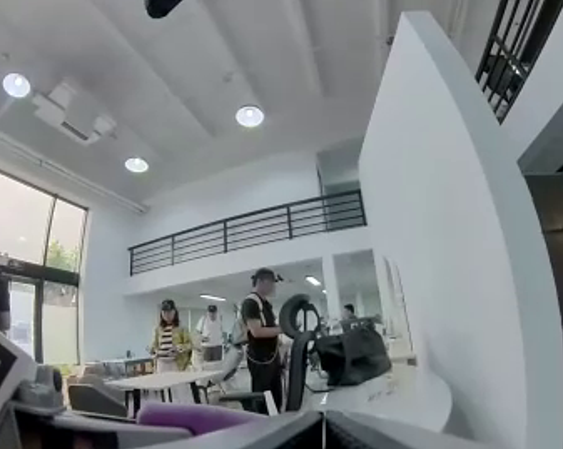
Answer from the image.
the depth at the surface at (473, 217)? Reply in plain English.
It's roughly 1.7 feet from the lens.

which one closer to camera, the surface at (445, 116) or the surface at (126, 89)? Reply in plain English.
The surface at (445, 116), it seems.

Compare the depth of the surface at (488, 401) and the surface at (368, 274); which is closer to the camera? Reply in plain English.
It looks like the surface at (488, 401) is nearer.

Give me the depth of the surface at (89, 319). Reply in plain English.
Approximately 15.1 feet.

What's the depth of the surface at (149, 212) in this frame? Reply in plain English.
Around 21.2 feet.

